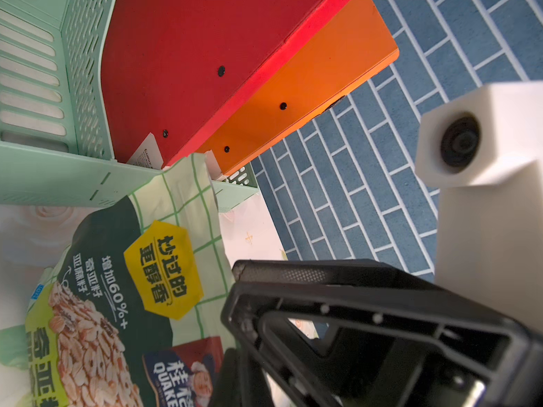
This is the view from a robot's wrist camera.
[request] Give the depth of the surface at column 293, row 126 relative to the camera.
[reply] Looks like 0.299 m.
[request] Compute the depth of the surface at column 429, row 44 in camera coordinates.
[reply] 0.485 m, roughly.
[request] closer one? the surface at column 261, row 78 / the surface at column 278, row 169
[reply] The surface at column 261, row 78 sits closer.
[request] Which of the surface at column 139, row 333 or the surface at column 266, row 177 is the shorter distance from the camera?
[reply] Pretty sure it's the surface at column 139, row 333.
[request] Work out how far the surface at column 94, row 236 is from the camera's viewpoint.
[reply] About 0.129 m from the camera.
